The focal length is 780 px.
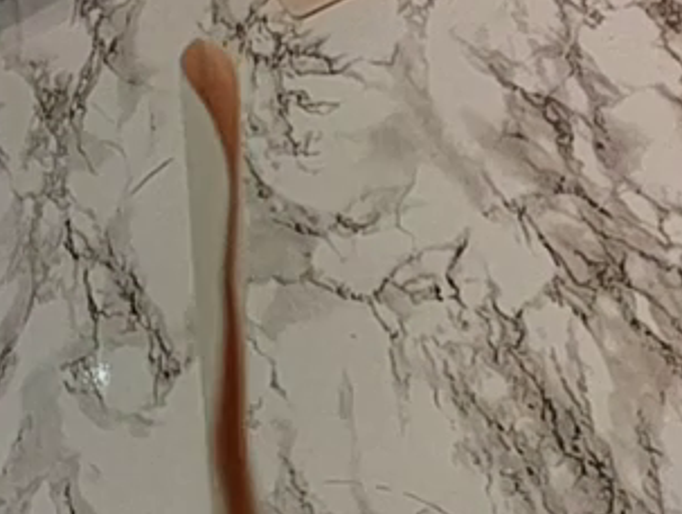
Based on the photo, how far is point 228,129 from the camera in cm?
39.1

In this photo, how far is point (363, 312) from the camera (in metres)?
0.306

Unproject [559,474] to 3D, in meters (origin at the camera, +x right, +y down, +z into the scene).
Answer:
(0.075, 0.071, 0.249)

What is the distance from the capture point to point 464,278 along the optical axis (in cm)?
30.3

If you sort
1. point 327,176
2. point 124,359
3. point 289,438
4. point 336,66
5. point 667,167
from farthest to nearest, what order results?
point 336,66, point 327,176, point 124,359, point 667,167, point 289,438

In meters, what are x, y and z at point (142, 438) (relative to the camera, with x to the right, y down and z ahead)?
(-0.079, 0.073, 0.300)

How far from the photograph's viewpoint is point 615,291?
281 mm

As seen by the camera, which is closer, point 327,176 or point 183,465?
point 183,465

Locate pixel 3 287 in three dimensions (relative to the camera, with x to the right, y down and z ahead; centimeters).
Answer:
(-17.4, 1.4, 37.5)

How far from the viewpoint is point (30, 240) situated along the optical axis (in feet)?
1.277

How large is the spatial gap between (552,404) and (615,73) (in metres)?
0.164

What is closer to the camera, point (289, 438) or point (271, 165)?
point (289, 438)

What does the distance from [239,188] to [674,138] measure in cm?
19.9

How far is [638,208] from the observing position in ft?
0.980

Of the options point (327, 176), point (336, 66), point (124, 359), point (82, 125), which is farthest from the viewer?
point (82, 125)

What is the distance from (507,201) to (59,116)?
278 mm

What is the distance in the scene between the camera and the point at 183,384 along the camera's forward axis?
31.1cm

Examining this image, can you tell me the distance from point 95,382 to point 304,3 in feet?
0.804

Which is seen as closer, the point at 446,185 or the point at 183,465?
the point at 183,465

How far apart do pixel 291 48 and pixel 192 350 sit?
0.602 feet

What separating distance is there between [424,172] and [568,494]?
15.3cm

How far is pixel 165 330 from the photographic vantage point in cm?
32.9

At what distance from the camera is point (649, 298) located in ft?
0.904
